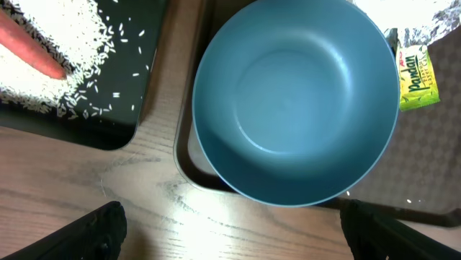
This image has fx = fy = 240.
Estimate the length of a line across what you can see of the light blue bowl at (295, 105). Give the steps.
Physical size ≈ 20.0 cm
Edges: (193, 103), (397, 103)
Size in pixels = 397 − 193 = 204 px
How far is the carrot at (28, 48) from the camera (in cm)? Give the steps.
Physical size ≈ 2.0 cm
Edges: (20, 58), (35, 41)
Size in pixels = √((35 − 20)² + (58 − 41)²) = 23 px
Depth = focal length × physical size ÷ size in pixels = 240 × 2.0 ÷ 23 = 20.9 cm
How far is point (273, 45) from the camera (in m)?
0.253
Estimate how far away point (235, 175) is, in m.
0.245
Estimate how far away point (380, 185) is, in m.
0.302
